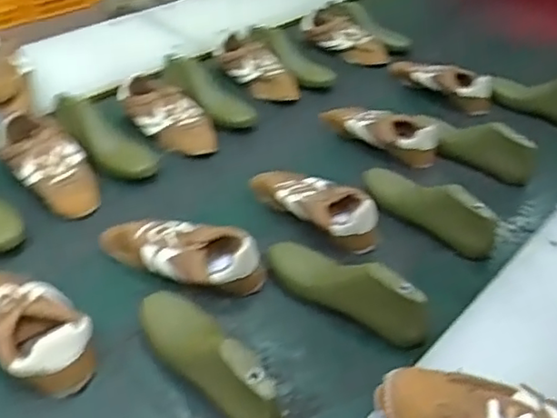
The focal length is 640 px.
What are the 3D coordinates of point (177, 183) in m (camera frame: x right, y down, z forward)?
(-0.175, -0.045, 1.115)

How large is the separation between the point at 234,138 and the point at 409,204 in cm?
37.6

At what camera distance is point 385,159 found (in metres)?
1.255

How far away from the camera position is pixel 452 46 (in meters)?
1.710

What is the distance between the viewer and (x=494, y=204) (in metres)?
1.177

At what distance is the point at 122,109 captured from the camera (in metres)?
1.253

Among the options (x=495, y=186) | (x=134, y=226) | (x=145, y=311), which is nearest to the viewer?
(x=145, y=311)

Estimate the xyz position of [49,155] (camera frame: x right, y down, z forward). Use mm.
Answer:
(-380, -88, 1069)

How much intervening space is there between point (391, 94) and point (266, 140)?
1.180 ft

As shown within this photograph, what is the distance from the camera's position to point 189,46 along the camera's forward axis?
1.472 metres

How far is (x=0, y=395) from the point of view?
0.768 meters

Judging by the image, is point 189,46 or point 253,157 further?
point 189,46

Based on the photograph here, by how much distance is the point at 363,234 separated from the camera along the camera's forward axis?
3.295 ft

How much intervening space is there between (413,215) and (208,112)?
0.448 metres

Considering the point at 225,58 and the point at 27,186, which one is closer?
the point at 27,186

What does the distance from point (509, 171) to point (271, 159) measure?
44.3 centimetres

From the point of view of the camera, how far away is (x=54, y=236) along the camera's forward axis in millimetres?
994

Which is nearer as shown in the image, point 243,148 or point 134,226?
point 134,226

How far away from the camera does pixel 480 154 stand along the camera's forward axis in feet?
3.819

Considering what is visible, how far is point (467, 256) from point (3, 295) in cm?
69.4

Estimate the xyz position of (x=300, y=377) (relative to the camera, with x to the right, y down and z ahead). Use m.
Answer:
(0.028, 0.214, 0.811)

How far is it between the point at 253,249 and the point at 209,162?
13.68 inches

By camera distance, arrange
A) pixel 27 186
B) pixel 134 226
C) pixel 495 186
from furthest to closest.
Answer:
1. pixel 495 186
2. pixel 27 186
3. pixel 134 226
